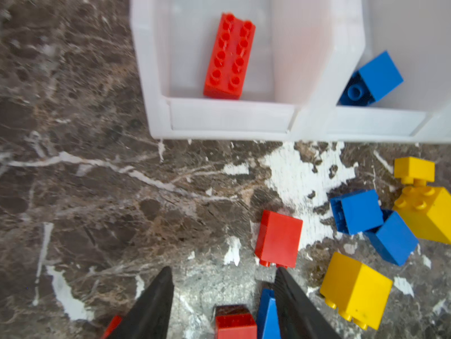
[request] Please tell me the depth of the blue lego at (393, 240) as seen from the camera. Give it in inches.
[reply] approx. 7.1 inches
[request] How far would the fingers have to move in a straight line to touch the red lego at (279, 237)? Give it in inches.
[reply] approx. 3.2 inches
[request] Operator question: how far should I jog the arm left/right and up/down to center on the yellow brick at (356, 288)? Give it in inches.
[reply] 4.3 inches to the right, then 2.4 inches down
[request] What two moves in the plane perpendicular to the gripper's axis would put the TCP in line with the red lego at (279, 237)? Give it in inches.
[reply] 1.9 inches to the right, then 1.3 inches down
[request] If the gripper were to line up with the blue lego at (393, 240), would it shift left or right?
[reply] right
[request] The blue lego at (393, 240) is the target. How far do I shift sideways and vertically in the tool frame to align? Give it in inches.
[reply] 6.5 inches to the right, then 2.0 inches down
